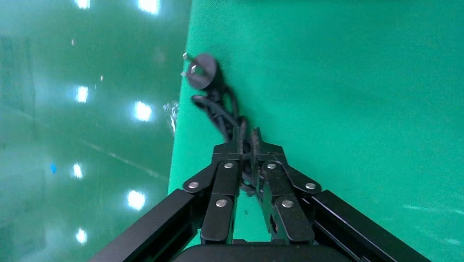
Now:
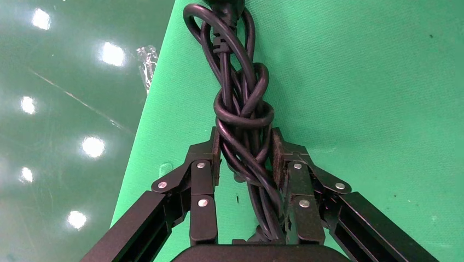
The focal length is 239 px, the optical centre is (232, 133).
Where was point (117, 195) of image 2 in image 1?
hidden
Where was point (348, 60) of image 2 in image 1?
[295, 106]
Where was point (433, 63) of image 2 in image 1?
[344, 100]
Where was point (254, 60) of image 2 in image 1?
[239, 114]
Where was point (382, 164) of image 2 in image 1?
[335, 169]
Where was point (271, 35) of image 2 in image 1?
[246, 98]
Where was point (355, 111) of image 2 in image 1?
[308, 137]
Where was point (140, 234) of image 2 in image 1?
on the gripper
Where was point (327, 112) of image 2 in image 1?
[291, 141]
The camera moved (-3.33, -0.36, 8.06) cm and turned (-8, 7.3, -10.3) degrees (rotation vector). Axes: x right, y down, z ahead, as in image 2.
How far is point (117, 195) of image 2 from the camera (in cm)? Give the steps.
Same point in image 1: hidden, so can't triangulate
Depth ≈ 25.8 cm
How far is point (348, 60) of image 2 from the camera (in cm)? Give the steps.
Same point in image 1: (295, 106)
Lens distortion: small
Without the rotation = (295, 106) rotated by (8, -7.3, 10.3) degrees = (271, 82)
Shift in x = 271 - 348 = -77 px
Pixels from centre = 271 - 232 = 39 px
Depth = (focal length × move right - pixels from centre × move ahead) / shift = (239 × (-3.33) - 39 × 8.06) / (-77) = (-795.87 - 314.34) / (-77) = -1110.21 / (-77) = 14.4 cm
